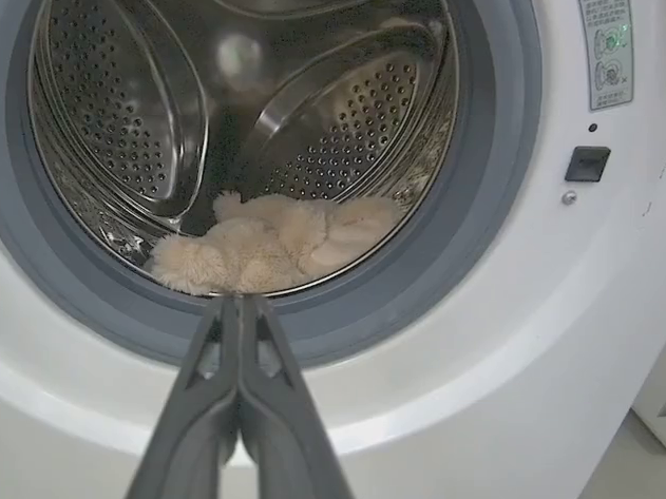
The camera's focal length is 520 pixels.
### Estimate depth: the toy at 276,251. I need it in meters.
It's about 0.507 m away.

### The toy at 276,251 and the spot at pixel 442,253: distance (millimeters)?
About 190 mm, straight-line.

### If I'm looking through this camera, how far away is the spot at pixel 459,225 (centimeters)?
36.0 cm from the camera.

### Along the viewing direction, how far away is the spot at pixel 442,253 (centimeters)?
It's roughly 36.7 cm from the lens.

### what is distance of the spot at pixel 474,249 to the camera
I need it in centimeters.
It's about 36.6 cm away.

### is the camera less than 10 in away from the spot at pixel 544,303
No

